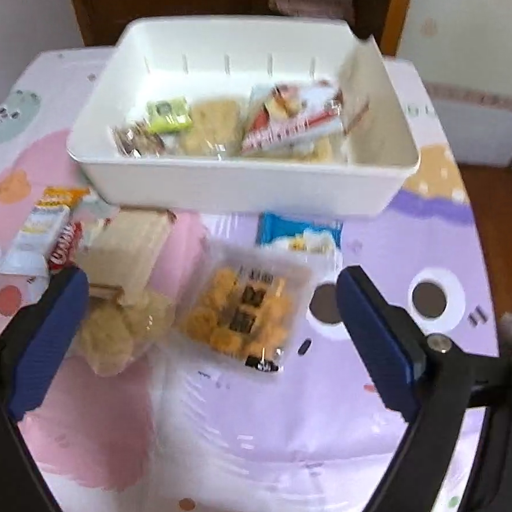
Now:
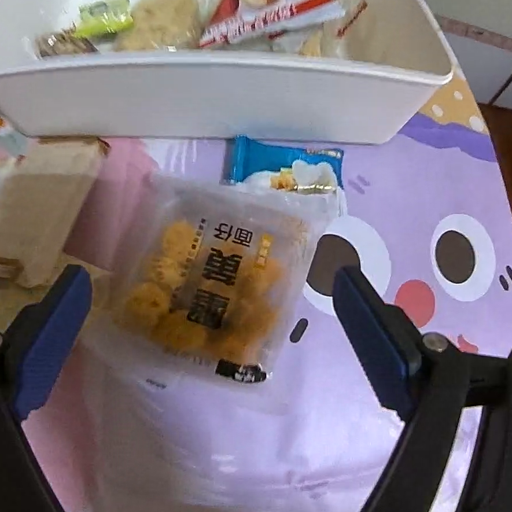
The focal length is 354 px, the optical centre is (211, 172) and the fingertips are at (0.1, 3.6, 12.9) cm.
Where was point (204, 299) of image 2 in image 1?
[240, 317]
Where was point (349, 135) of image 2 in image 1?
[347, 211]
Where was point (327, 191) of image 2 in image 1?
[327, 251]
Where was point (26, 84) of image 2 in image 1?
[119, 171]
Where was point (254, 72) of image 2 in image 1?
[279, 174]
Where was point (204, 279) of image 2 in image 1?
[240, 304]
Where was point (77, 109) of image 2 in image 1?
[154, 190]
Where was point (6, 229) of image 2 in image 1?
[105, 268]
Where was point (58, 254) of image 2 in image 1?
[144, 286]
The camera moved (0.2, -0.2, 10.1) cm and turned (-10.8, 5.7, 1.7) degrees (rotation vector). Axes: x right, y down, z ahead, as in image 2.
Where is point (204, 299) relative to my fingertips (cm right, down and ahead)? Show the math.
Same point in image 1: (240, 317)
Lens distortion: too large to triangulate
Estimated depth ≈ 15.7 cm
Right of the camera ≈ -0.3 cm
Down from the camera ≈ 5.9 cm
Offset = (right, down, depth) − fingertips = (-0.3, 5.9, 15.7) − (0.1, 3.6, 12.9) = (-0.4, 2.3, 2.8) cm
Is that point where the fingertips would close? no
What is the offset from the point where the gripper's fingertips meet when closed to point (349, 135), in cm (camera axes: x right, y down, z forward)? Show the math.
Same point in image 1: (347, 211)
Lens distortion: small
Corrected for the turn = (347, 211) rotated by (10.8, -5.7, -1.7) degrees = (308, 140)
Disparity in x = 308 − 349 = -41 px
Pixels from centre = 308 − 211 = 97 px
Depth = (focal length × move right − pixels from centre × move ahead) ÷ disparity = (354 × 0.2 − 97 × 10.1) ÷ (-41) = (70.8 − 979.7) ÷ (-41) = -908.9 ÷ (-41) = 22.2 cm
Right of the camera ≈ 9.1 cm
Down from the camera ≈ -2.5 cm
Offset = (right, down, depth) − fingertips = (9.1, -2.5, 22.2) − (0.1, 3.6, 12.9) = (9.0, -6.1, 9.3) cm
Is that point where the fingertips would close? no
